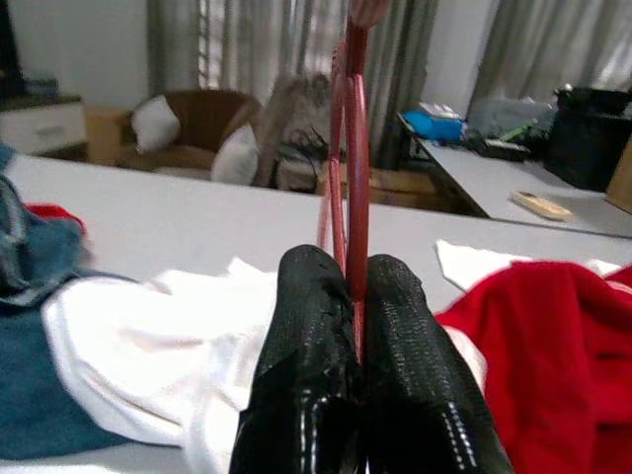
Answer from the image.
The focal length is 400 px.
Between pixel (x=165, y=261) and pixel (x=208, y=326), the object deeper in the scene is pixel (x=165, y=261).
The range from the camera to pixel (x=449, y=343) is 7 cm.
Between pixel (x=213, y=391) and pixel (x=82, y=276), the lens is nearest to pixel (x=213, y=391).
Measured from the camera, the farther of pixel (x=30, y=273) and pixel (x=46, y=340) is pixel (x=30, y=273).
